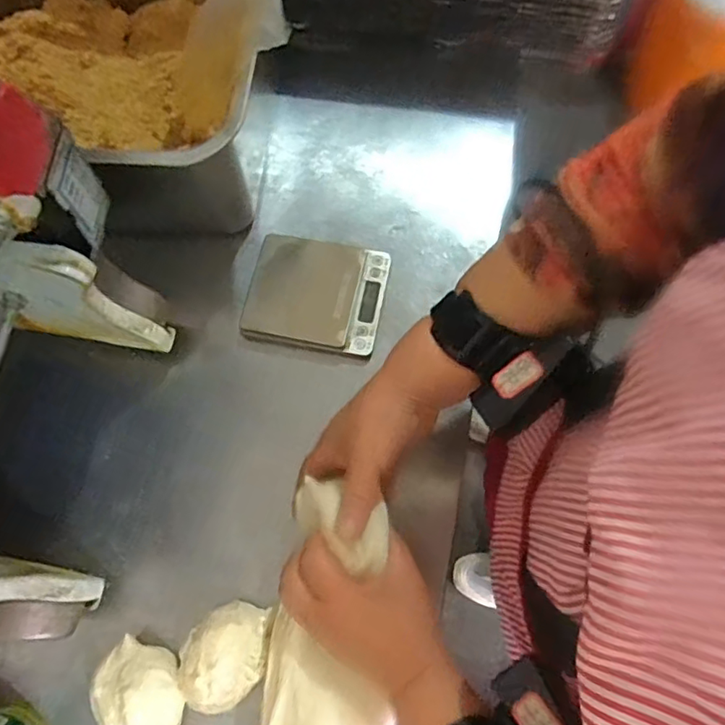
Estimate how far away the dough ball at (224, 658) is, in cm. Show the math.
Edges: (224, 604), (224, 713)
True size ≈ 8.5 cm
Size in the image = 713 − 604 = 109 px
Focal length ≈ 570 px
Distance = focal length × true size / size in the image = 570 × 8.5 / 109 = 44.4 cm
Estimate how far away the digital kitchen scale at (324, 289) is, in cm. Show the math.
Edges: (249, 282), (382, 307)
True size ≈ 12.7 cm
Size in the image = √((382 − 249)² + (307 − 282)²) = 135 px
Distance = focal length × true size / size in the image = 570 × 12.7 / 135 = 53.6 cm
